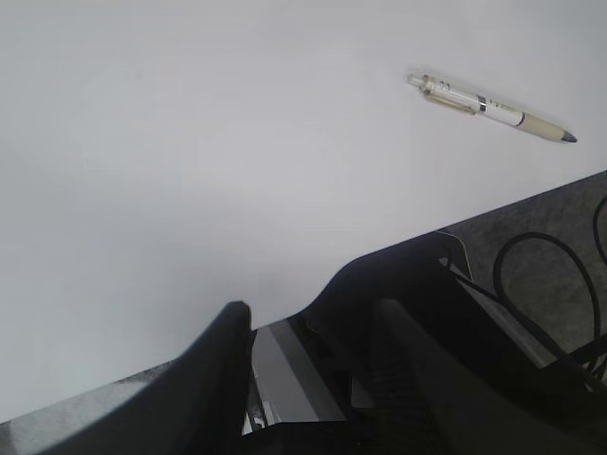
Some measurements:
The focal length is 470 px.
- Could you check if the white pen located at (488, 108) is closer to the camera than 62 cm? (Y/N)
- Y
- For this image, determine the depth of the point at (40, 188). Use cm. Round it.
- Estimated at 29 cm.
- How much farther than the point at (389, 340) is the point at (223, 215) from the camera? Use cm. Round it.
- 22 cm farther.
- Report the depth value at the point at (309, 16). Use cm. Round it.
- Its depth is about 32 cm.
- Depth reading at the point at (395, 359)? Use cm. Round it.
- Close to 10 cm.
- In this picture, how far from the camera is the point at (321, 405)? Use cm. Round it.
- The point at (321, 405) sits about 71 cm away.
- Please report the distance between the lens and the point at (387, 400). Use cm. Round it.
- The depth is 10 cm.
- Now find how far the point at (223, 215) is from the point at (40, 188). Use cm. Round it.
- Around 11 cm.
